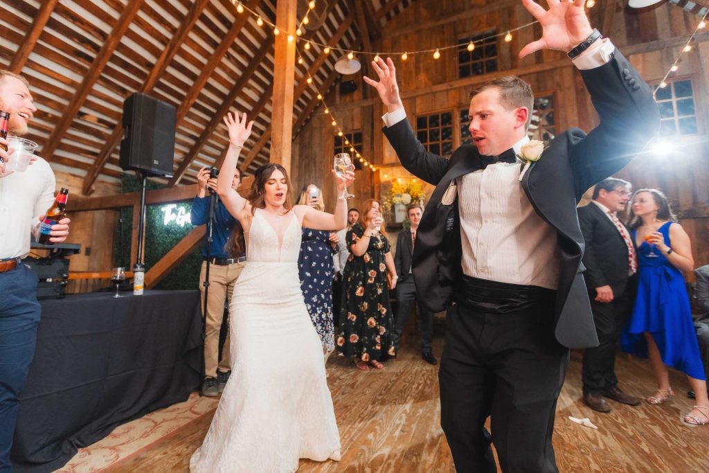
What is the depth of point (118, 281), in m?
2.166
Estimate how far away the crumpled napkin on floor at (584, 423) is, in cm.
222.5
